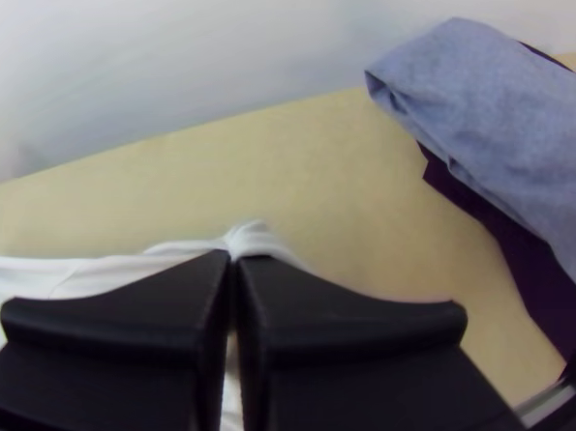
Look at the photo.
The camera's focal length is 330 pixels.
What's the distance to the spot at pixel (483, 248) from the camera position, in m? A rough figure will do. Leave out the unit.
0.23
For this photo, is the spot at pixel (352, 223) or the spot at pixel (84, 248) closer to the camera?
spot at pixel (352, 223)
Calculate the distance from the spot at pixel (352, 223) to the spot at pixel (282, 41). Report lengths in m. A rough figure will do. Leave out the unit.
0.27
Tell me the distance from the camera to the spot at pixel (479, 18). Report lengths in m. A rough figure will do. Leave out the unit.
0.34
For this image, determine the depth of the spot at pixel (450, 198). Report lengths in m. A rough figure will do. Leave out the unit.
0.25
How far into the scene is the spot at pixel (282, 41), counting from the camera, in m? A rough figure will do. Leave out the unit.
0.39
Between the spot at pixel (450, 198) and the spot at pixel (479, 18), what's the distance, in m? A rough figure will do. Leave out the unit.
0.29
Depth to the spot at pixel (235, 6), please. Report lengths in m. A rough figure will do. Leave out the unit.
0.35
